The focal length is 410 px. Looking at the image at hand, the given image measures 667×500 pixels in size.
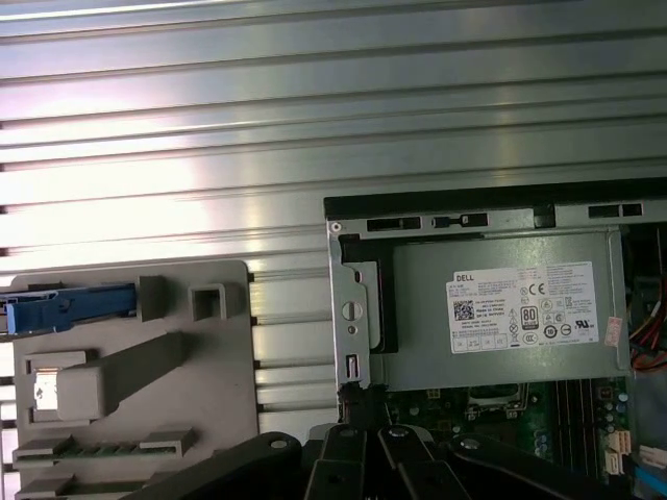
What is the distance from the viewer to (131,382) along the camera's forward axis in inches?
10.57

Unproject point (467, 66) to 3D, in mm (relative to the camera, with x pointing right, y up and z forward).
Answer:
(122, 172, 373)

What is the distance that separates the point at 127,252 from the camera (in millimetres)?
376

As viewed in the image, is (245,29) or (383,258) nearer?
(383,258)

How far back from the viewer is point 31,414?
357 mm

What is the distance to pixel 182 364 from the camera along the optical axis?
1.203 ft

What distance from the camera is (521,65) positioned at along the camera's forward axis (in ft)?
1.223

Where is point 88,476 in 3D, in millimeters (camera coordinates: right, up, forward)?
(-218, -197, 363)

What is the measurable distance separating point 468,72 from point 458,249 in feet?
0.774

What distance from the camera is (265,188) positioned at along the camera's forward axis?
0.375 metres

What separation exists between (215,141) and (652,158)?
0.399 meters

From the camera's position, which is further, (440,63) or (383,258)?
(440,63)

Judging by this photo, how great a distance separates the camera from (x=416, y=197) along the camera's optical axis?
0.674 ft

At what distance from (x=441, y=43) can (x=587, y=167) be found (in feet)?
0.571

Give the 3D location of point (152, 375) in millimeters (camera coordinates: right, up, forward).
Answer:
(-136, -90, 308)

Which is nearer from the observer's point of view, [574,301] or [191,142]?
[574,301]

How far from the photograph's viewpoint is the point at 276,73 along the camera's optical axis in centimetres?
37.6

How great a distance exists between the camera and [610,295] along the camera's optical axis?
21.3 centimetres

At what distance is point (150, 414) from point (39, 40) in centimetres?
36.1

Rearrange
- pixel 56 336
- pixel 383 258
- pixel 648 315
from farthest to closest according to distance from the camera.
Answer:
pixel 56 336
pixel 648 315
pixel 383 258

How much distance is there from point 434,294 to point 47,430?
1.201 ft

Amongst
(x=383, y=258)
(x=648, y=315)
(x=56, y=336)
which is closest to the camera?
(x=383, y=258)

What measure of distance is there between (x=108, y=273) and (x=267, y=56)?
24.5 centimetres
